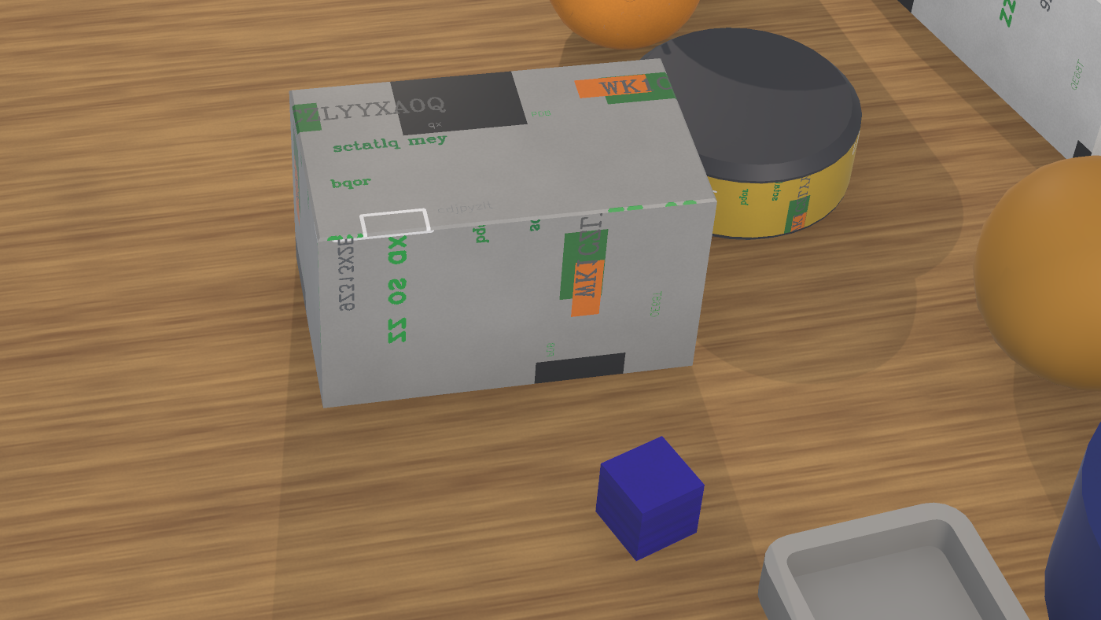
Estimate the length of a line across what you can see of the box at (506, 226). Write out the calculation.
Physical size ≈ 10.1 cm
Endpoints: (493, 73), (520, 385)
Apparent size = √((520 − 493)² + (385 − 73)²) = 313 px
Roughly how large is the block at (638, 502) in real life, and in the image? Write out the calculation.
Physical size ≈ 3.3 cm
Endpoints: (602, 520), (696, 475)
Apparent size = √((696 − 602)² + (520 − 475)²) = 104 px
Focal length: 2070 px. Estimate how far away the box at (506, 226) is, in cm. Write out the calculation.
Depth = focal length × physical size ÷ apparent size = 2070 × 10.1 ÷ 313 = 66.8 cm
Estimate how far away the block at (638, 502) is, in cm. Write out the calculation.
Depth = focal length × physical size ÷ apparent size = 2070 × 3.3 ÷ 104 = 65.7 cm
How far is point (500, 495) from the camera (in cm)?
64.1
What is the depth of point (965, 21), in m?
0.800
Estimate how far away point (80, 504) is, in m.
0.629
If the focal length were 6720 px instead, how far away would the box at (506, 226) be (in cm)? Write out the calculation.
Depth = focal length × physical size ÷ apparent size = 6720 × 10.1 ÷ 313 = 216.8 cm
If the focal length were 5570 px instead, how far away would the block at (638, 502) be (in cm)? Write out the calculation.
Depth = focal length × physical size ÷ apparent size = 5570 × 3.3 ÷ 104 = 176.7 cm
